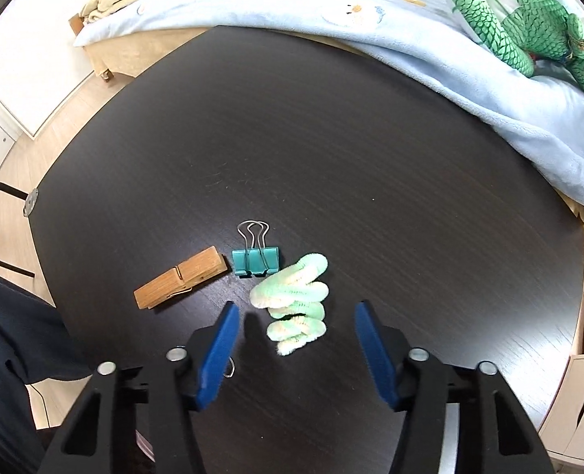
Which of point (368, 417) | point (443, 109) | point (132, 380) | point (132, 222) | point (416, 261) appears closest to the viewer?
point (132, 380)

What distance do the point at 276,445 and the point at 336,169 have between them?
17.9 centimetres

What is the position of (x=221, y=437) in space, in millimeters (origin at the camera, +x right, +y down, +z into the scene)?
(-42, 117, 107)

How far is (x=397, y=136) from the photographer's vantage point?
17.4 cm

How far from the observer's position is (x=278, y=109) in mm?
188

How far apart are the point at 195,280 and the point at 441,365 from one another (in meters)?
0.127

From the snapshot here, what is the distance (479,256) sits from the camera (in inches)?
5.38

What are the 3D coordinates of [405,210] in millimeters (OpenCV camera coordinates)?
(74, -17, 151)

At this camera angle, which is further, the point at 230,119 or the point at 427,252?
the point at 230,119

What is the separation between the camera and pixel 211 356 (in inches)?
3.01

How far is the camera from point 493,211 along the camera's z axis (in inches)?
5.81

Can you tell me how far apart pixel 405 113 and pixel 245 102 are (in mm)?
140

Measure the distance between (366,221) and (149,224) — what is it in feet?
0.482

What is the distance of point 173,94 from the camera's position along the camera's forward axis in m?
0.211

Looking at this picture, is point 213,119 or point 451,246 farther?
point 213,119

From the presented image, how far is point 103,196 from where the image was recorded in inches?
6.75

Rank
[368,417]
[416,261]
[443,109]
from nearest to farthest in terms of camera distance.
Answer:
[368,417]
[416,261]
[443,109]

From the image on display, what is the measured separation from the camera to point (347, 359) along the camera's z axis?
0.122 metres

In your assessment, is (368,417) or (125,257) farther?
(125,257)

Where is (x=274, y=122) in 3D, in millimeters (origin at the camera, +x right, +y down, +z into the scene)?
(-14, -90, 183)

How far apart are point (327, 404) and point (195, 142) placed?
206mm

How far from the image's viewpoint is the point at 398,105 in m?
0.188

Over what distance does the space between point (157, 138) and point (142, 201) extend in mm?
65
